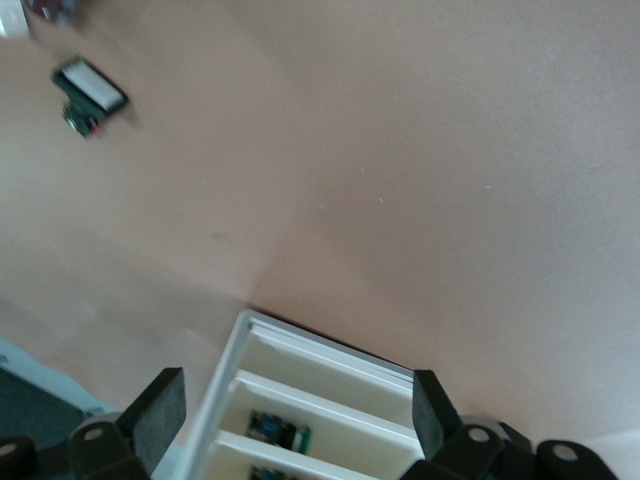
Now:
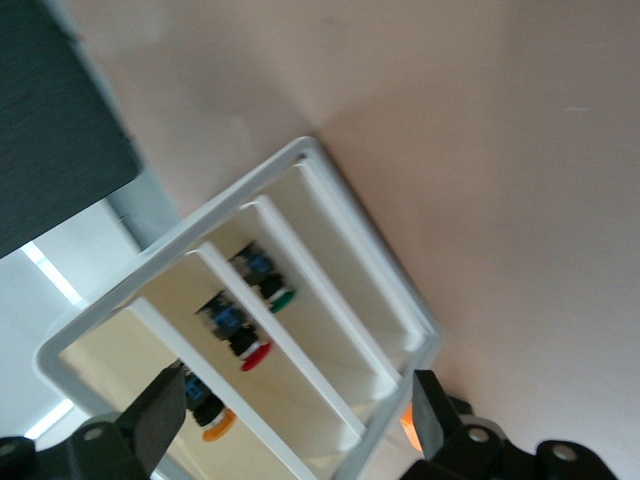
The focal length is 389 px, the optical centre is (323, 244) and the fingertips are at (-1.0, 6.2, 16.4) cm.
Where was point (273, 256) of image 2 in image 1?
[274, 412]
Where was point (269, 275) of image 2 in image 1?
[281, 429]
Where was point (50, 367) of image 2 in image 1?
out of view
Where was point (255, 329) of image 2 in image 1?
[298, 477]
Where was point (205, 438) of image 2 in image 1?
out of view
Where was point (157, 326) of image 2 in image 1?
out of view
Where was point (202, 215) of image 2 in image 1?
[204, 412]
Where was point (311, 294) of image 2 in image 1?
[321, 420]
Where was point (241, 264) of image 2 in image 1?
[256, 435]
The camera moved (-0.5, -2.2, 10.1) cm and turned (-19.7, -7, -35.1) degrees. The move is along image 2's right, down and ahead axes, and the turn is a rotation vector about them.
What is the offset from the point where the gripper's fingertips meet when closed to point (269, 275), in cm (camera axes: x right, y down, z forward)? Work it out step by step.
In image 1: (281, 429)
Lens distortion: small, but there's too little parallax to triangulate reliably
Estimated depth ~ 42.1 cm
Right of the camera = (x - centre x) * depth / focal length = (269 - 323) * 42.1 / 389 = -5.8 cm
Down from the camera = (y - centre y) * depth / focal length = (275 - 244) * 42.1 / 389 = 3.4 cm
From the fingertips = (right, down, depth) - fingertips = (-5.8, 3.4, 42.1) - (-1.0, 6.2, 16.4) = (-4.8, -2.8, 25.7) cm
Would the fingertips close on that exact spot? no
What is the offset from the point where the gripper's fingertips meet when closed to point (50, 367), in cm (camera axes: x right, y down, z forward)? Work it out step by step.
In image 1: out of view, so can't triangulate
Estimated depth ~ 24.4 cm
Right of the camera ~ -17.3 cm
Down from the camera ~ 7.8 cm
From the fingertips = (right, down, depth) - fingertips = (-17.3, 7.8, 24.4) - (-1.0, 6.2, 16.4) = (-16.3, 1.6, 8.0) cm
Would the fingertips close on that exact spot? no
